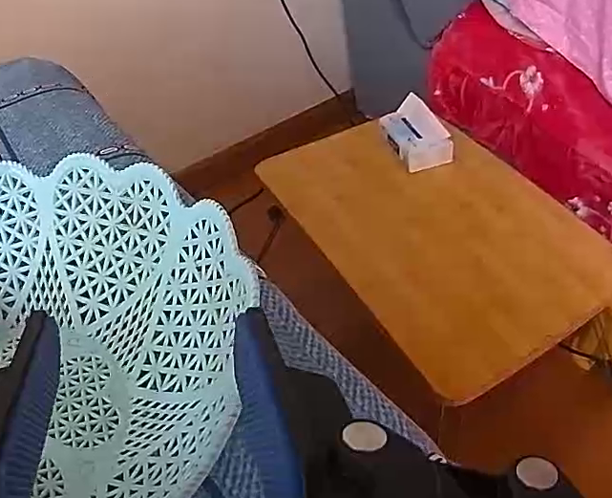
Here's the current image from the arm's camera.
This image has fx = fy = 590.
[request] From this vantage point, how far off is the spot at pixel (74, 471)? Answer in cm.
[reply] It's 19.0 centimeters away.
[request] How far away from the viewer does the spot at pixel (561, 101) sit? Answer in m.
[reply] Roughly 1.063 meters from the viewpoint.
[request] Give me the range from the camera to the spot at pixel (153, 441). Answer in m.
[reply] It's 0.193 meters away.
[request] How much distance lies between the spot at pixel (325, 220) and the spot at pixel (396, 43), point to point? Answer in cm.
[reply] Around 65.5 centimeters.
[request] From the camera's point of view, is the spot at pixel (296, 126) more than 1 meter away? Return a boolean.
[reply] True
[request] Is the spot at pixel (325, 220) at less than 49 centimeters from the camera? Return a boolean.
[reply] False
